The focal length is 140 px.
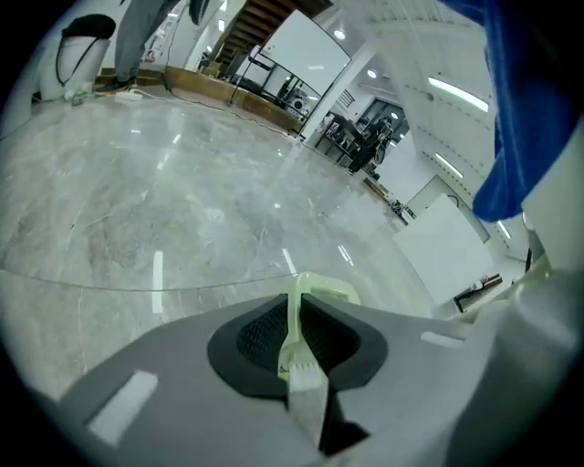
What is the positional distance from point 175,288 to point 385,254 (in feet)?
2.77

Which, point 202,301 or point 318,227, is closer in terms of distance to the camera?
point 202,301

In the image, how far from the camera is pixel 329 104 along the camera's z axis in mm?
2060

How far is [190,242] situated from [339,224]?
510 mm

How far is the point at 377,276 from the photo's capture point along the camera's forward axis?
0.45 metres

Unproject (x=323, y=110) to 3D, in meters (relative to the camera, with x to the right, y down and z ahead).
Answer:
(0.573, -2.290, 2.138)

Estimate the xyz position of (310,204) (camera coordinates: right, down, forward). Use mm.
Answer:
(65, -95, 522)

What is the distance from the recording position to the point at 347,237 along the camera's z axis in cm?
51.5

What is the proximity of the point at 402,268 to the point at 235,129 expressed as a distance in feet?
4.38

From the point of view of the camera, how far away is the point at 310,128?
2357mm

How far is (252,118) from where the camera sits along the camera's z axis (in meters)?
1.37

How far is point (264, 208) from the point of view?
35.0cm

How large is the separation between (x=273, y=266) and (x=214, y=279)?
10.5cm

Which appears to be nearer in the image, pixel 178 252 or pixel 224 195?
pixel 178 252

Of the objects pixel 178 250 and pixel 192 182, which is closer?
pixel 178 250

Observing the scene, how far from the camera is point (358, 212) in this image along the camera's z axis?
86.3cm

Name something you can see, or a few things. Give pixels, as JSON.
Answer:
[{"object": "thin green handle", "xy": [296, 322]}, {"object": "blue cloth", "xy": [523, 119]}]

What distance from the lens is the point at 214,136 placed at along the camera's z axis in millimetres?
491
